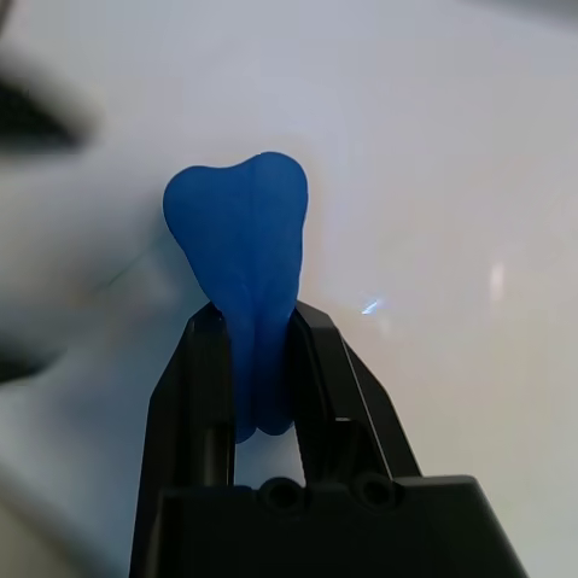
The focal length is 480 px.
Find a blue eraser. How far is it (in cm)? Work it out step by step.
Location: (234, 217)
Edges: (229, 167), (281, 433)
Size in the image = sqrt((281 - 229)^2 + (433 - 167)^2) = 271 px
Real size: about 7.1 cm
Depth = focal length * real size / size in the image = 480 * 7.1 / 271 = 12.6 cm
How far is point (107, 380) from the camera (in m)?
0.172
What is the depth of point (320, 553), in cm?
5.8
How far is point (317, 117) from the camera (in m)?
0.156
